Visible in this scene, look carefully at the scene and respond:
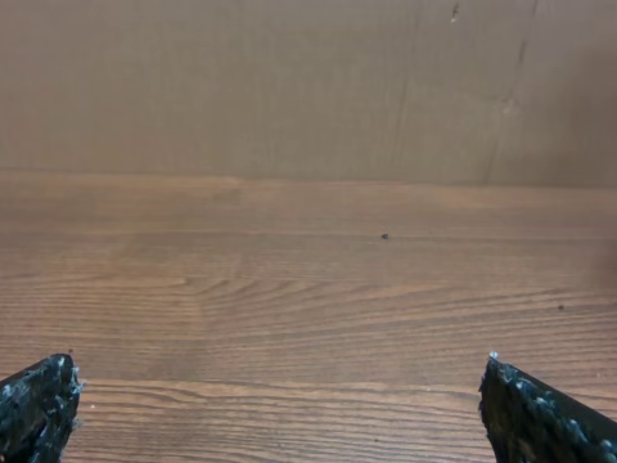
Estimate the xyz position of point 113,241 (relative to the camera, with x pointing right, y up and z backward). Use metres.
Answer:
(-0.214, -0.011, -0.449)

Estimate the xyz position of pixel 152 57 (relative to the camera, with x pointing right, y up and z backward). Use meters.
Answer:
(-0.206, 0.230, -0.540)

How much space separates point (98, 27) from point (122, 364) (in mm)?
441

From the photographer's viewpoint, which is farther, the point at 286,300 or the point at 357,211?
the point at 357,211

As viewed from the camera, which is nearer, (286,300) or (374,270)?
(286,300)

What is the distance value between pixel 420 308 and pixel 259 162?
13.24 inches

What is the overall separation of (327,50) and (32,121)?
426mm

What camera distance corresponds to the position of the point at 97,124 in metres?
0.578

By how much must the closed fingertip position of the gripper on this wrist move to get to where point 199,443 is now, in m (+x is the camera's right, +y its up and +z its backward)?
(-0.062, -0.098, -0.160)

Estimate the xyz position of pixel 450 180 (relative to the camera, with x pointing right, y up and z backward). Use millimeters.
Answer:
(213, 76, -639)

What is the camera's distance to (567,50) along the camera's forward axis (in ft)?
1.831

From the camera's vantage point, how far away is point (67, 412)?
8.8 cm

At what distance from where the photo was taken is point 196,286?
388 mm

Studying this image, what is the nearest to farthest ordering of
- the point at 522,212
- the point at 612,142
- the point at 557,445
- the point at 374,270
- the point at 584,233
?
the point at 557,445
the point at 374,270
the point at 584,233
the point at 522,212
the point at 612,142

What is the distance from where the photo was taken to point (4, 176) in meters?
0.579

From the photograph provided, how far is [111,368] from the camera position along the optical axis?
0.299 meters

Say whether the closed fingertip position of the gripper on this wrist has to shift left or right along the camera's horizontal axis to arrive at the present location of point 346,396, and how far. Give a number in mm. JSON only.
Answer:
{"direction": "right", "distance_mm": 32}

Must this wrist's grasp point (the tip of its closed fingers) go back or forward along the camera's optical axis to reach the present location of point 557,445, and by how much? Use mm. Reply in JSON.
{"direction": "back", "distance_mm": 22}

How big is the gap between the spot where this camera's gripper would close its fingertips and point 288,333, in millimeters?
253

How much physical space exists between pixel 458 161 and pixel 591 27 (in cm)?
22.4

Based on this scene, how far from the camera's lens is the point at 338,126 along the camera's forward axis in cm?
59.4

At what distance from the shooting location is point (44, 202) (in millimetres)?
519

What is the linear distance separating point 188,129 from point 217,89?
71 millimetres

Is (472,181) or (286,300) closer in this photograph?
(286,300)

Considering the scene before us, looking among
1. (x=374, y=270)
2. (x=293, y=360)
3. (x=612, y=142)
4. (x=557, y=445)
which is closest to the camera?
(x=557, y=445)

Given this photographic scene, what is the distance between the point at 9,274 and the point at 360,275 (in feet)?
1.120

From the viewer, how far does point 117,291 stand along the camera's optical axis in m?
0.375
